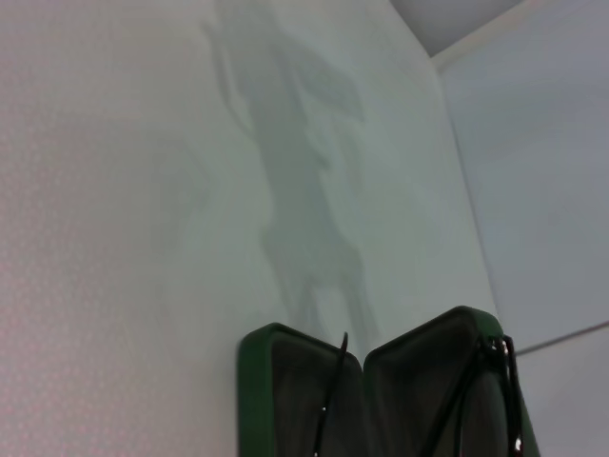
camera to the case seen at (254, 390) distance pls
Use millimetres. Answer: approx. 199 millimetres
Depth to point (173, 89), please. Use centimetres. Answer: approx. 23.3 centimetres
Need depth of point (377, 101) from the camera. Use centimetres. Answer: approx. 43.3 centimetres
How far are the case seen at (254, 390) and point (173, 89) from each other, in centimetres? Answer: approx. 12.2 centimetres
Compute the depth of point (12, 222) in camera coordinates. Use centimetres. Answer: approx. 15.5 centimetres
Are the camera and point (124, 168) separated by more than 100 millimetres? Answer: yes
